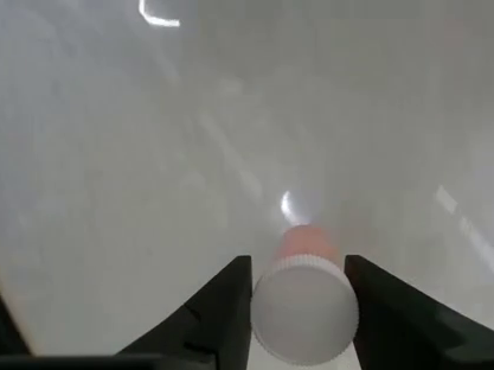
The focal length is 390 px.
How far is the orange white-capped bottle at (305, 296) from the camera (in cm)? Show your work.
Actual span ≈ 2.4 cm
Edges: (265, 274), (357, 326)
Span in the image = √((357 - 265)² + (326 - 274)²) = 106 px
Depth = focal length × actual span / span in the image = 390 × 2.4 / 106 = 8.8 cm
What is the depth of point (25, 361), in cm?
3.6
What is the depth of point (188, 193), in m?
0.218
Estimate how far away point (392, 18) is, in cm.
19.5
